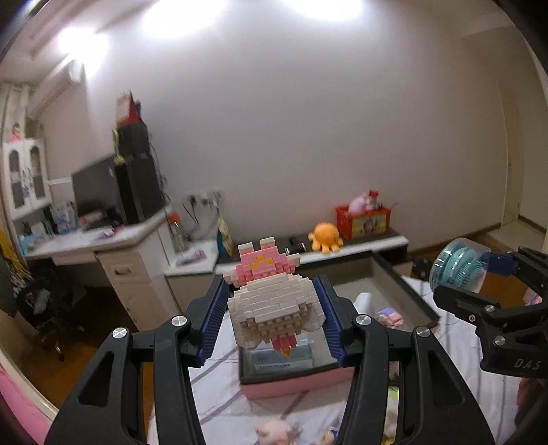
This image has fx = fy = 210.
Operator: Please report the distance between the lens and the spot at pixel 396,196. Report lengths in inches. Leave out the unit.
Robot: 55.6
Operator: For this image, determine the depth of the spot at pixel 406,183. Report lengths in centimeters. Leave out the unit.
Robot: 138.3
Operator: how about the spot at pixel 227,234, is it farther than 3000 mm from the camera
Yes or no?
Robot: no
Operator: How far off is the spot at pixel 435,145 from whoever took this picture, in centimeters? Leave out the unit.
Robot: 128.3
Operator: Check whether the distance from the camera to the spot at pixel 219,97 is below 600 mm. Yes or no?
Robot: no
